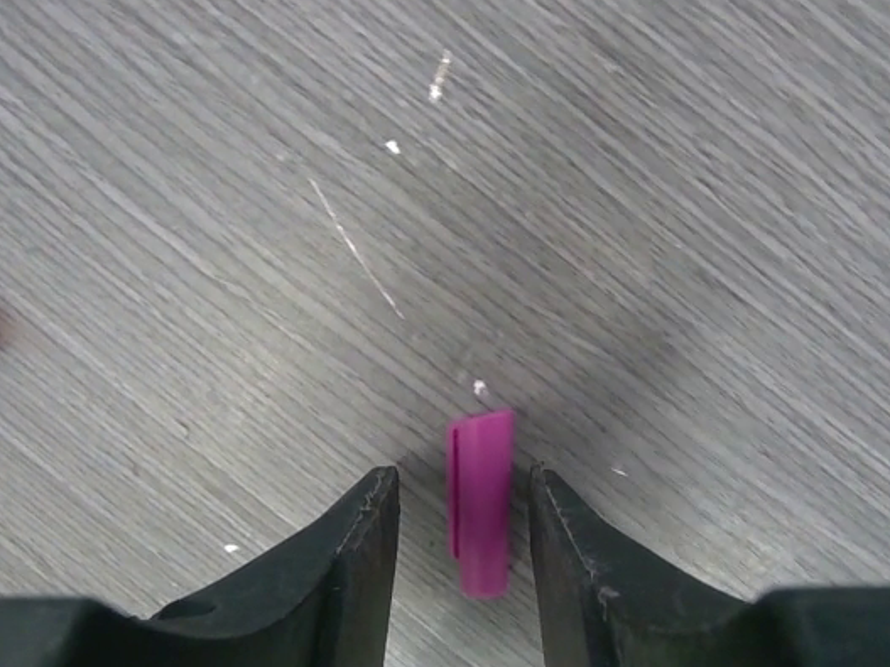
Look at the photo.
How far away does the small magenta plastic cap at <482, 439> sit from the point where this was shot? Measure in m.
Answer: Looks like 0.14 m.
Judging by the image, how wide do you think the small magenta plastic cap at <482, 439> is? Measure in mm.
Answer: Close to 14 mm.
